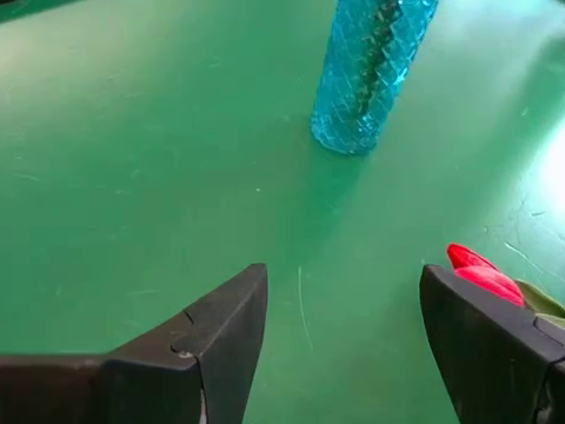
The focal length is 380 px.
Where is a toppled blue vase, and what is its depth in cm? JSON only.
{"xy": [379, 27], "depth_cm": 20.8}
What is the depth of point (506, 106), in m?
0.350
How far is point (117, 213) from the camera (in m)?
0.228
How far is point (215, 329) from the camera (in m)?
0.070
